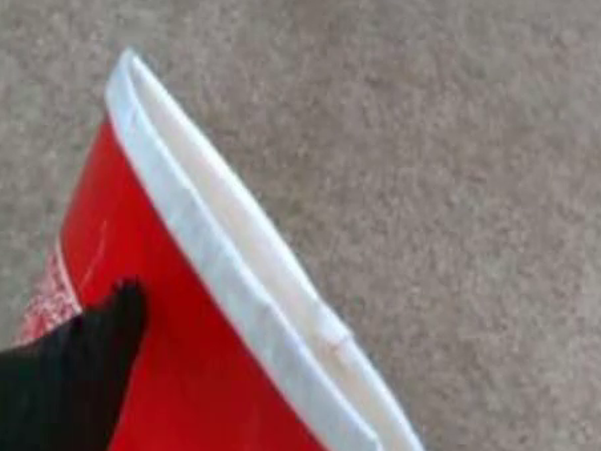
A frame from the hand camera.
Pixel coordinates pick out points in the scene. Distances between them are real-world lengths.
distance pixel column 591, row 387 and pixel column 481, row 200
73 mm
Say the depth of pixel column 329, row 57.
286 mm
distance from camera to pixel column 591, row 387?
240 mm
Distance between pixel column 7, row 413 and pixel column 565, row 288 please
230 mm
